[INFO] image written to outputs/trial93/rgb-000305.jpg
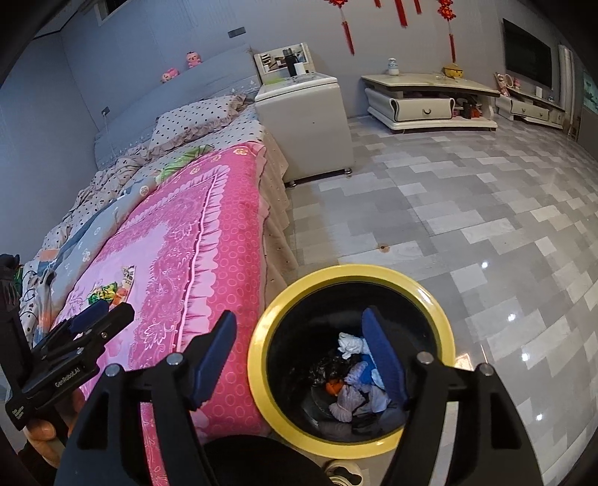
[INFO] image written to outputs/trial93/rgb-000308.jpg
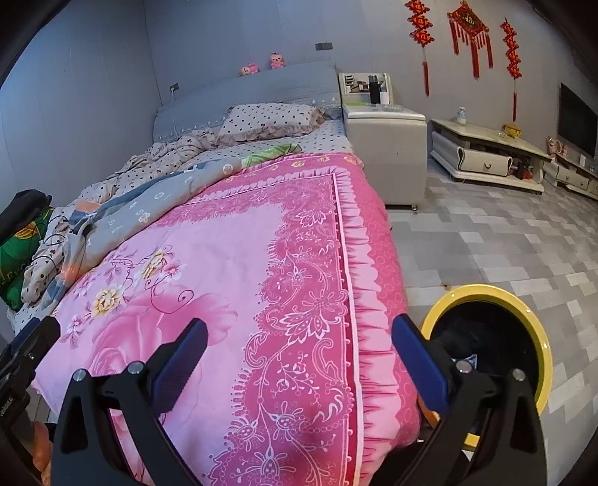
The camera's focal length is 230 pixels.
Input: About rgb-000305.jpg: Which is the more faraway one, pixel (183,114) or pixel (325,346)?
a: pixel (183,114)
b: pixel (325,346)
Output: a
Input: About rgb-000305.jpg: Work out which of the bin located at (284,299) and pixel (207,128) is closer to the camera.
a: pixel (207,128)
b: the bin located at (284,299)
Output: b
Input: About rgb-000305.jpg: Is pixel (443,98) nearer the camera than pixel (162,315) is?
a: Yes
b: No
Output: b
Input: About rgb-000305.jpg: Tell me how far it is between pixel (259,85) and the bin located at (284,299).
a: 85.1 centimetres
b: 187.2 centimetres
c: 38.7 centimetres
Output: b
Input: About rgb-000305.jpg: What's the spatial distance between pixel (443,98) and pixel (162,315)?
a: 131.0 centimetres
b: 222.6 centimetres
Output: b
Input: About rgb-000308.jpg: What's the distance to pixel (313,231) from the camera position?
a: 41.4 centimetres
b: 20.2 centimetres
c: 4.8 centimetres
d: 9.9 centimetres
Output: a
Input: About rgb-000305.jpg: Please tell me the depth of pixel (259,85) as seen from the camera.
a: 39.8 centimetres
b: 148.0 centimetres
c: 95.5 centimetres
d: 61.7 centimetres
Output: b
